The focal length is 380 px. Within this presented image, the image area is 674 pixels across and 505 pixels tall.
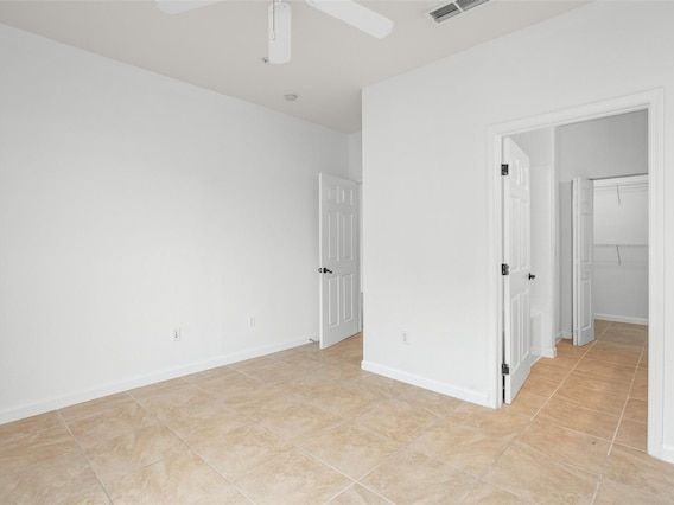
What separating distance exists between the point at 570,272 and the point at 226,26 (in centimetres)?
465

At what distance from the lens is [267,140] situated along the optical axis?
433 cm

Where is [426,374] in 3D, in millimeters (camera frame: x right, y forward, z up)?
(776, 3271, -1053)

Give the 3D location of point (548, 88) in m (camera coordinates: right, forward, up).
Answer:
(1.44, 2.57, 1.12)

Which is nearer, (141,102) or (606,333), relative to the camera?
(141,102)

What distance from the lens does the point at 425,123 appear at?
3.25 metres

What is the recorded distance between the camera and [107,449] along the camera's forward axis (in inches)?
92.4

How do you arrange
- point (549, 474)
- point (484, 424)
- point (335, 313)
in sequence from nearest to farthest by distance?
point (549, 474) → point (484, 424) → point (335, 313)

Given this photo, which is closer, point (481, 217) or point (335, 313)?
point (481, 217)

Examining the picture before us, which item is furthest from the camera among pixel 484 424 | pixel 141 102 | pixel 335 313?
pixel 335 313

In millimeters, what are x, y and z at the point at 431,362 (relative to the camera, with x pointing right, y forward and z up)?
(809, 3237, -940)

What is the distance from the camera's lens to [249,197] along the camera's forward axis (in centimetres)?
418

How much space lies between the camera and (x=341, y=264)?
480 cm

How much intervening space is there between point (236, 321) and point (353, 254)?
177cm

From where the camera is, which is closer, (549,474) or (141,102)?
(549,474)

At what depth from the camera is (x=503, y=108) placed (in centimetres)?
279

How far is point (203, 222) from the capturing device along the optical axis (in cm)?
379

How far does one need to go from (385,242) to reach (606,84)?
77.9 inches

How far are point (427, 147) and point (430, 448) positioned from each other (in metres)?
2.30

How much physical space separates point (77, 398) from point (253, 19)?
10.3 ft

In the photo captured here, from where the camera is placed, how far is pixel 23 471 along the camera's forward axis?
214 centimetres

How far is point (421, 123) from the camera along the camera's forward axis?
327 centimetres

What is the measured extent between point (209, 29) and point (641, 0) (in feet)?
8.98
